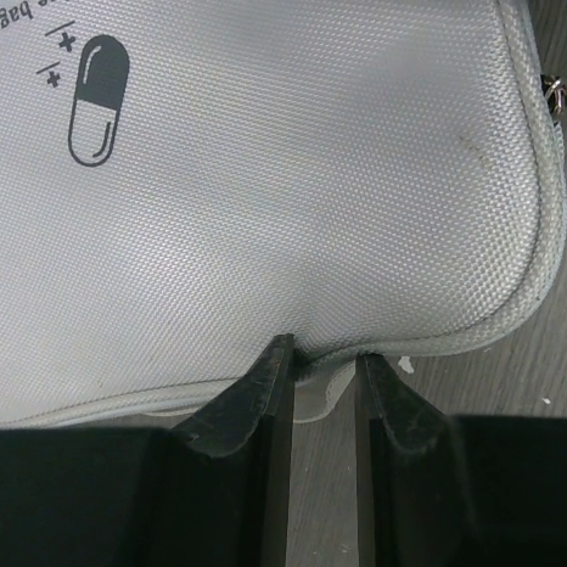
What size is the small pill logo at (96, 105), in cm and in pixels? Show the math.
Actual size ≈ 4.0 cm
Endpoints: (86, 166), (109, 37)
Size in pixels = √((109 - 86)² + (166 - 37)²) = 131 px
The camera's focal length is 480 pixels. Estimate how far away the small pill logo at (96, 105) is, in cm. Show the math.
Depth = focal length × actual size / size in pixels = 480 × 4.0 / 131 = 14.7 cm
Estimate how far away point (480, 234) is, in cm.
11.4
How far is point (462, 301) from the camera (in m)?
0.12
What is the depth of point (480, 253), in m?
0.12
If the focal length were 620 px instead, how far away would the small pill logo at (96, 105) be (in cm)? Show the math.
Depth = focal length × actual size / size in pixels = 620 × 4.0 / 131 = 18.9 cm
